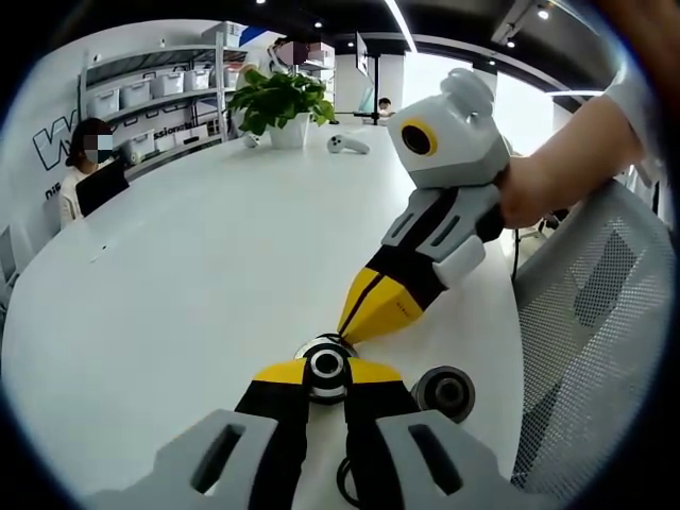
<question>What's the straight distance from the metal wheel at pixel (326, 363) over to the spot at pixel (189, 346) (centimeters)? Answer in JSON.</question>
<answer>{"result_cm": 11.4}</answer>
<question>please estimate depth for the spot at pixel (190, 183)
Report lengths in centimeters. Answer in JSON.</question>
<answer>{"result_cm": 46.9}</answer>
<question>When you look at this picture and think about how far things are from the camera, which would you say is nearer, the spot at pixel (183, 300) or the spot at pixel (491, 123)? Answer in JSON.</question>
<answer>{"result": "spot at pixel (491, 123)"}</answer>
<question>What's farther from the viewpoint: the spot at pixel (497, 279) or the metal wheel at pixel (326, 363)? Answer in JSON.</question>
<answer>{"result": "spot at pixel (497, 279)"}</answer>
